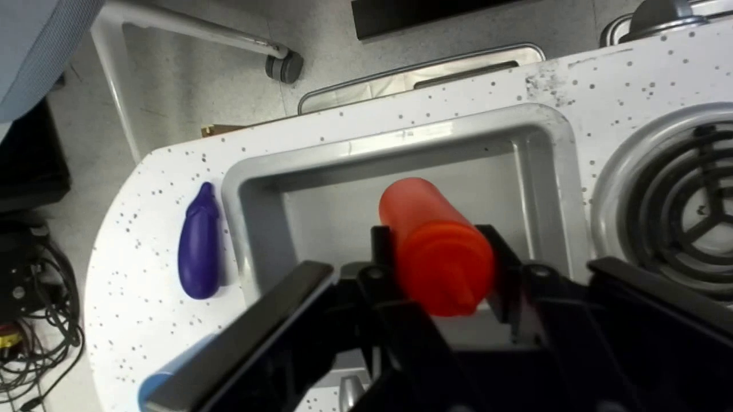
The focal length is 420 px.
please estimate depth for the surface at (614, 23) approx. 15.1in
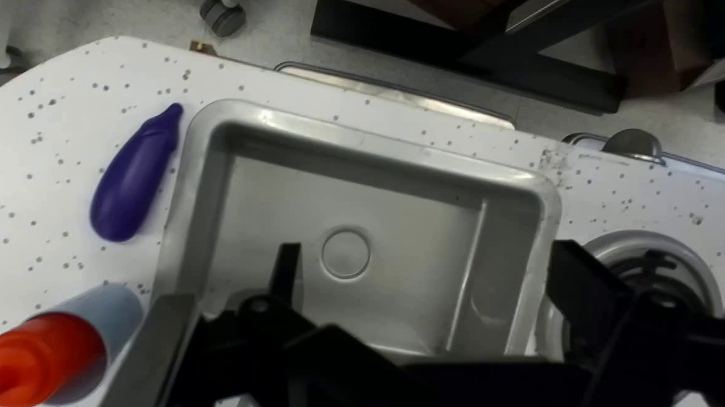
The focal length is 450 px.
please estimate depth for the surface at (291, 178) approx. 13.6in
